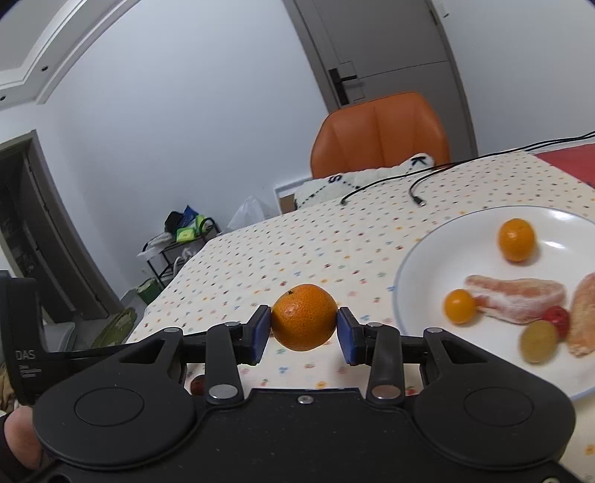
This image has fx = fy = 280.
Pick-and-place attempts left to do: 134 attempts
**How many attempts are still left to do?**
There are 134 attempts left to do.

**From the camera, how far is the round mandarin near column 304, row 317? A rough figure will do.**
13 cm

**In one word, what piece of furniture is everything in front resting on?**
Table

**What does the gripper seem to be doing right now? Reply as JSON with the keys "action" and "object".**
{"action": "holding", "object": "orange fruit"}

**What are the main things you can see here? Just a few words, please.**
Orange fruit, plate of food-like items, chair, black cables, door

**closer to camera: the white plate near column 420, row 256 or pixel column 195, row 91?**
the white plate near column 420, row 256

